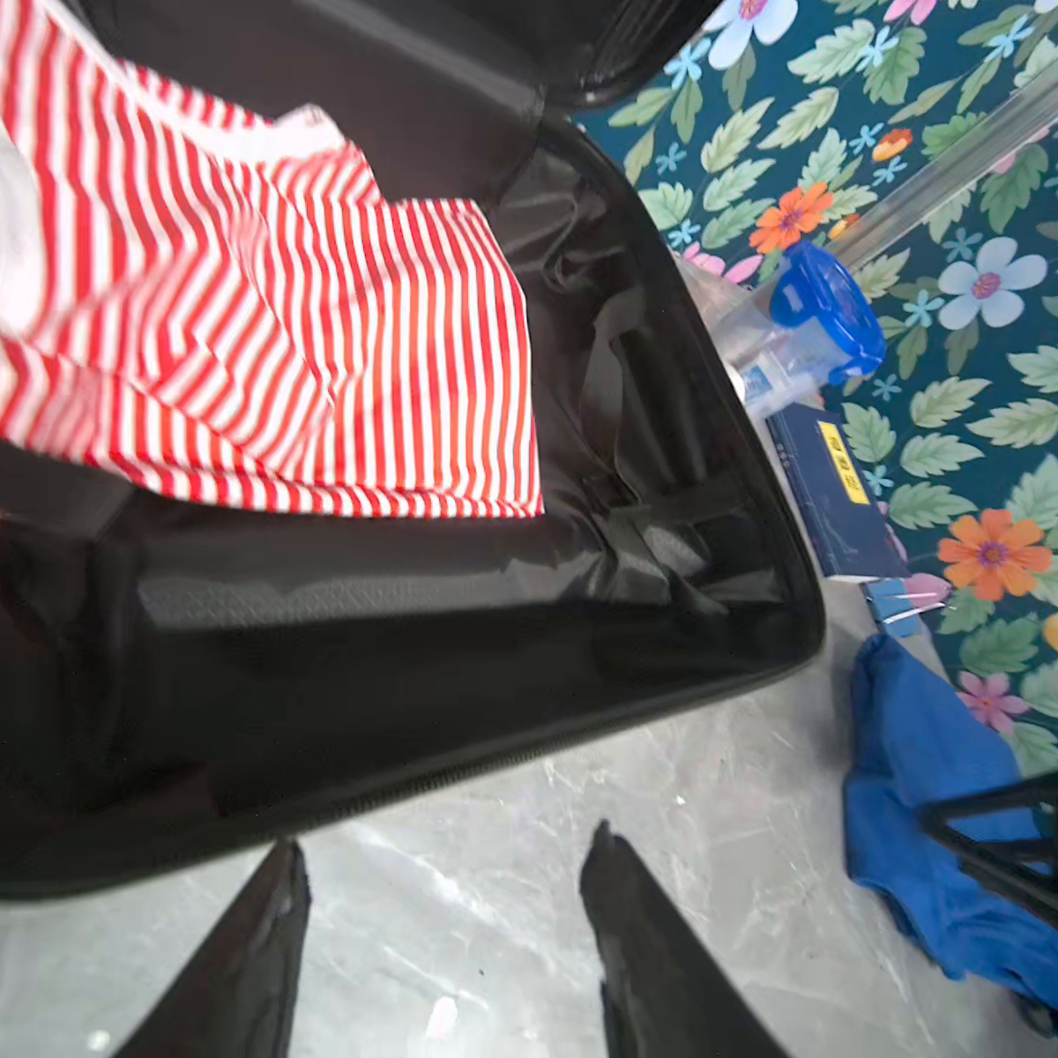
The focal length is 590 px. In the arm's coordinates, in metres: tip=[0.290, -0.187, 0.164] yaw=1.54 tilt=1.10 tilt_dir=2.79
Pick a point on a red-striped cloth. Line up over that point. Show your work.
Red-striped cloth: at (251, 336)
Spot straight below the gripper: (215, 900)
Error right in the picture ≈ -0.036 m (measured parallel to the ground, though from here the point appears right of the landing spot)
Error up in the picture ≈ 0.177 m
Picture right, in the arm's axes = (cos(yaw), sin(yaw)) = (cos(1.54), sin(1.54)) = (0.031, 1.000)
Picture up, in the arm's axes = (-sin(yaw), cos(yaw)) = (-1.000, 0.031)
Move = error right × picture right + error up × picture up = -0.036 × (0.031, 1.000) + 0.177 × (-1.000, 0.031) = (-0.178, -0.031) m
New position = tip + move = (0.290, -0.187) + (-0.178, -0.031) = (0.112, -0.218) m
Length of the move = √((-0.178)² + (-0.031)²) = 0.181 m
Lined up to begin with (within 0.02 m)? 0.181 ≥ 0.02, so no
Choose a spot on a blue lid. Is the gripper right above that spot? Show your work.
Blue lid: at (827, 299)
Spot straight below the gripper: (215, 900)
Error right in the picture ≈ 0.266 m
Error up in the picture ≈ 0.294 m
Picture right, in the arm's axes = (cos(yaw), sin(yaw)) = (cos(1.54), sin(1.54)) = (0.031, 1.000)
Picture up, in the arm's axes = (-sin(yaw), cos(yaw)) = (-1.000, 0.031)
Move = error right × picture right + error up × picture up = 0.266 × (0.031, 1.000) + 0.294 × (-1.000, 0.031) = (-0.286, 0.275) m
New position = tip + move = (0.290, -0.187) + (-0.286, 0.275) = (0.004, 0.088) m
Length of the move = √((-0.286)² + 0.275²) = 0.397 m
Lined up (within 0.02 m)? 0.397 ≥ 0.02, so no
